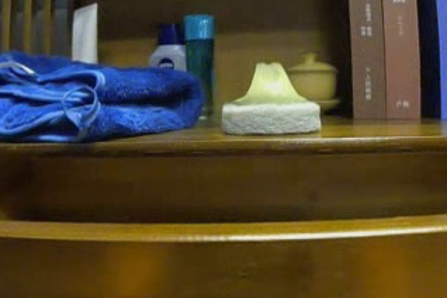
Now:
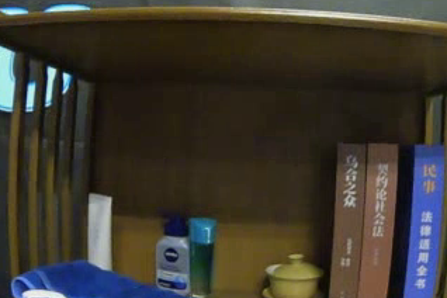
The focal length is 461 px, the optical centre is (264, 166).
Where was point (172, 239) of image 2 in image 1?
[166, 48]
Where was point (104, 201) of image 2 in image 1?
[89, 11]
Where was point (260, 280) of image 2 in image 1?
hidden
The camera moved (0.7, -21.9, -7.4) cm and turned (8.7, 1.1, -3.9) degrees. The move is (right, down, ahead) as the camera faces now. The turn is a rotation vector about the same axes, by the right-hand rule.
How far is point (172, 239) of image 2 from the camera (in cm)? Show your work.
In image 1: (166, 48)
Lens distortion: too large to triangulate
Depth by eye ≈ 67.1 cm
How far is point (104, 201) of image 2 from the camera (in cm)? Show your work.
In image 1: (89, 11)
Lens distortion: too large to triangulate
Depth by eye ≈ 64.3 cm
